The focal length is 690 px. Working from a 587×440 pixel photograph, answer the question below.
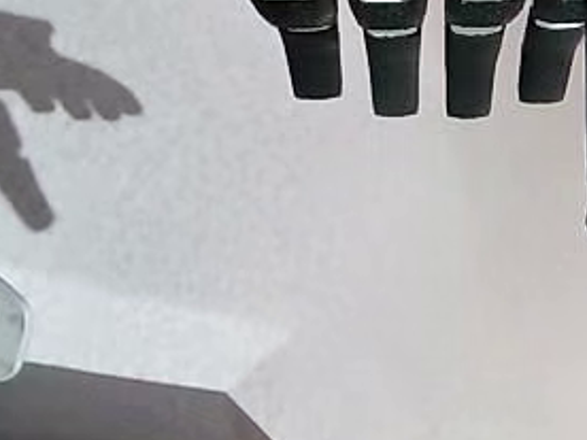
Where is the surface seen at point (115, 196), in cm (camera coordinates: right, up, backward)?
(-14.3, 2.2, -62.2)

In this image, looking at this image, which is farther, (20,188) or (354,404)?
(354,404)

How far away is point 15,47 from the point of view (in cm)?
57.0

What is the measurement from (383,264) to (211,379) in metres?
0.231

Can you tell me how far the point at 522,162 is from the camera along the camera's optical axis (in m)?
0.944

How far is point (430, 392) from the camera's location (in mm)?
867

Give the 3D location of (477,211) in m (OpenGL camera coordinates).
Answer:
(0.243, 0.010, -0.898)

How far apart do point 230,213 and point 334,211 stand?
4.94 inches

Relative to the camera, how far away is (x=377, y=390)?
0.815m

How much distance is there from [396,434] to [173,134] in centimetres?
44.4

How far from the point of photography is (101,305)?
2.047 feet

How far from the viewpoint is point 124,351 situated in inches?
25.14

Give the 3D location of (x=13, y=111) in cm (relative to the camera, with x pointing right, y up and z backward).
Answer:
(-20.6, 8.4, -57.4)

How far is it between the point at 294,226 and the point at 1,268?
10.37 inches

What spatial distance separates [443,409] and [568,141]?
44.6 cm

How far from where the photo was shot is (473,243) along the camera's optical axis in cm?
89.6

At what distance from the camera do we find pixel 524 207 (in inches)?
37.51

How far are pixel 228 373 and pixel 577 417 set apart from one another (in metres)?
0.643

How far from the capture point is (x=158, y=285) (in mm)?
651
